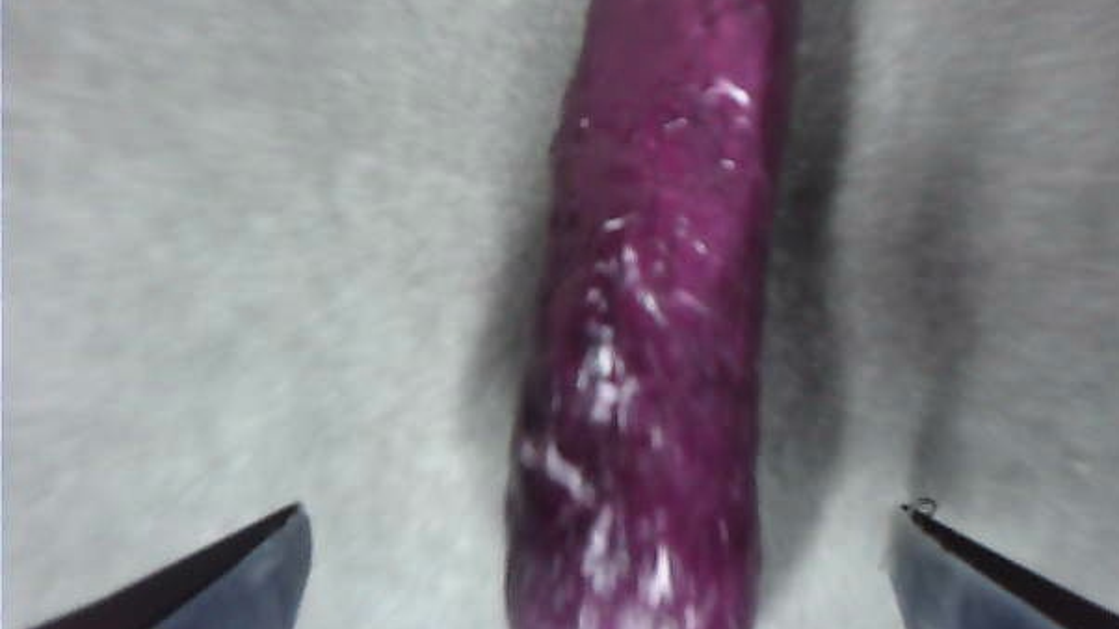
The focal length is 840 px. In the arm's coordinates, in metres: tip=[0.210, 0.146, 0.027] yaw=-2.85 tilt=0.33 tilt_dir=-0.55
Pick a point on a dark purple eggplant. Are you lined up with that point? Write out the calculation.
Dark purple eggplant: at (634, 533)
Where the gripper would land: (608, 525)
Gap right in the image ≈ 0.008 m
Gap up in the image ≈ 0.005 m
Image right, in the arm's axes = (cos(yaw), sin(yaw)) = (cos(-2.85), sin(-2.85)) = (-0.958, -0.287)
Image up, in the arm's axes = (-sin(yaw), cos(yaw)) = (0.287, -0.958)
Move = gap right * image right + gap up * image up = 0.008 * (-0.958, -0.287) + 0.005 * (0.287, -0.958) = (-0.006, -0.007) m
Target = tip + move = (0.210, 0.146) + (-0.006, -0.007) = (0.204, 0.139) m
Length of the move = sqrt((-0.006)^2 + (-0.007)^2) = 0.009 m
Lined up (within 0.02 m)? 0.009 < 0.02, so yes
